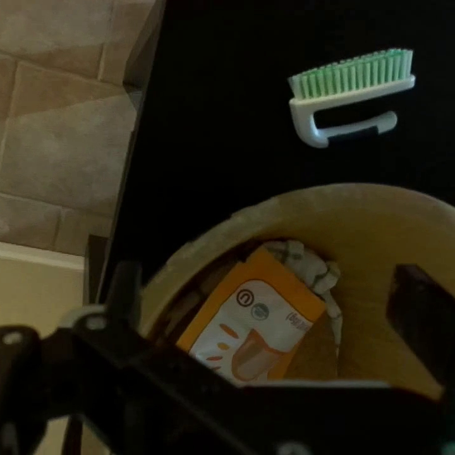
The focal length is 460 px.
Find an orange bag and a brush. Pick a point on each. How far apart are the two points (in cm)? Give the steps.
Orange bag: at (254, 323), depth ≈ 30.2 cm
Brush: at (352, 95), depth ≈ 39.1 cm
Gap in the image plane ≈ 20.0 cm
Depth gap = 39.1 − 30.2 = 8.9 cm
Total distance = √(gap in the image plane² + depth gap²) = √(20.0² + 8.9²) = 21.9 cm
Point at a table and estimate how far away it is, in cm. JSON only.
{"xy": [224, 151], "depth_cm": 40.2}
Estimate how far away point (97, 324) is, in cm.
11.4
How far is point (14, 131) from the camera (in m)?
1.064
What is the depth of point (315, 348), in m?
0.400
